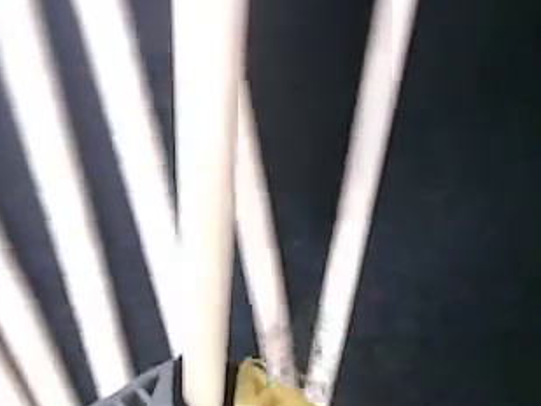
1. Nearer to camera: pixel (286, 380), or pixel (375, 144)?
Looks like pixel (375, 144).
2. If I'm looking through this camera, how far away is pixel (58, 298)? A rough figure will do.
14 cm, roughly.
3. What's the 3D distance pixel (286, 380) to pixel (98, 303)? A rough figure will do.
Around 4 cm, point to point.
